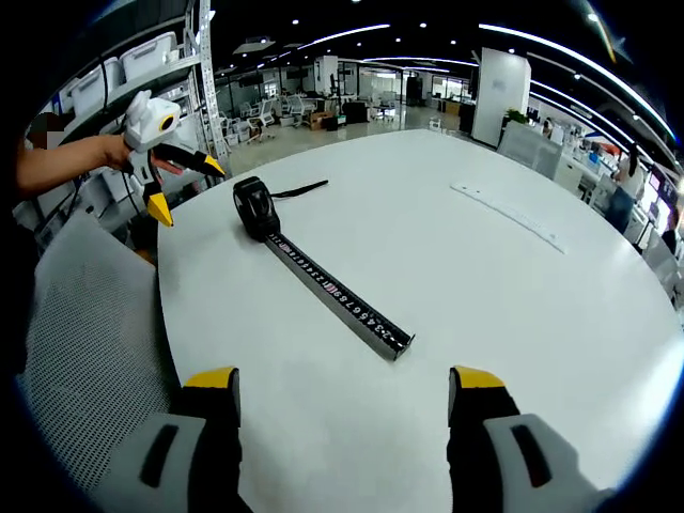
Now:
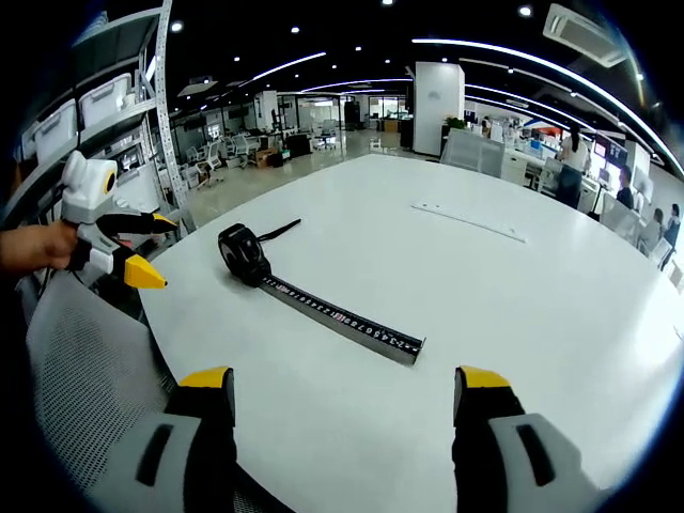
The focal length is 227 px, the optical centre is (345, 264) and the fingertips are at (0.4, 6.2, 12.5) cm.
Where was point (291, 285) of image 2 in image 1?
[294, 246]
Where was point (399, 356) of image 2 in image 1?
[381, 348]
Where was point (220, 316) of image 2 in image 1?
[220, 266]
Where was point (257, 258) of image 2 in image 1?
[265, 213]
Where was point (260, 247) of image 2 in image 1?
[271, 202]
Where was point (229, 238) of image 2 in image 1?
[241, 190]
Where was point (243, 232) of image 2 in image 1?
[255, 185]
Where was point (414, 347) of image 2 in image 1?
[399, 341]
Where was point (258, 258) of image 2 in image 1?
[267, 213]
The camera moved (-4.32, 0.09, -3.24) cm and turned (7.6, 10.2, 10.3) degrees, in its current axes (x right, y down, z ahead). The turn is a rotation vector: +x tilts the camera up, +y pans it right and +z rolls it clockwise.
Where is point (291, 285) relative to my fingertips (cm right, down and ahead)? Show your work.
Same point in image 1: (294, 246)
Lens distortion: small
With the camera's turn undone = (294, 246) rotated by (-7.6, -10.2, -10.3) degrees = (250, 290)
Shift in x = 250 − 291 = -41 px
Pixels from centre = 250 − 345 = -95 px
Depth = (focal length × move right − pixels from centre × move ahead) ÷ shift = (227 × (-4.32) − (-95) × (-3.24)) ÷ (-41) = (-980.64 − 307.8) ÷ (-41) = -1288.44 ÷ (-41) = 31.4 cm
Right of the camera ≈ -7.8 cm
Down from the camera ≈ 3.1 cm
From the fingertips = (right, down, depth) − fingertips = (-7.8, 3.1, 31.4) − (0.4, 6.2, 12.5) = (-8.2, -3.1, 18.9) cm
Between the fingers? no
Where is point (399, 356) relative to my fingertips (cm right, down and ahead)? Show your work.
Same point in image 1: (381, 348)
Lens distortion: small
With the camera's turn undone = (381, 348) rotated by (-7.6, -10.2, -10.3) degrees = (359, 377)
Shift in x = 359 − 399 = -40 px
Pixels from centre = 359 − 345 = 14 px
Depth = (focal length × move right − pixels from centre × move ahead) ÷ shift = (227 × (-4.32) − 14 × (-3.24)) ÷ (-40) = (-980.64 − (-45.36)) ÷ (-40) = -935.28 ÷ (-40) = 23.4 cm
Right of the camera ≈ 5.9 cm
Down from the camera ≈ 10.3 cm
From the fingertips = (right, down, depth) − fingertips = (5.9, 10.3, 23.4) − (0.4, 6.2, 12.5) = (5.5, 4.1, 10.9) cm
Between the fingers? no
